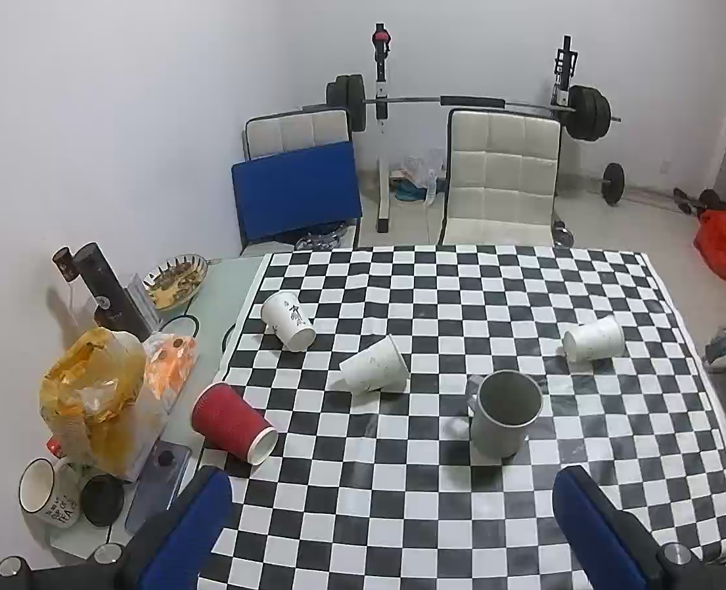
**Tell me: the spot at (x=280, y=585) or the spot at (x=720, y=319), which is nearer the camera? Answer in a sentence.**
Out of the spot at (x=280, y=585) and the spot at (x=720, y=319), closest to the camera is the spot at (x=280, y=585).

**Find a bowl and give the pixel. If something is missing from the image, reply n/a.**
(x=177, y=280)

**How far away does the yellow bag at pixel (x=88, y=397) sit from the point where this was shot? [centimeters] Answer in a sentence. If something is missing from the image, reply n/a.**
The distance between the lens and the yellow bag at pixel (x=88, y=397) is 39 cm.

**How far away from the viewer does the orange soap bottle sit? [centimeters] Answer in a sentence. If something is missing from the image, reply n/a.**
n/a

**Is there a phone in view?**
yes

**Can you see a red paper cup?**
yes

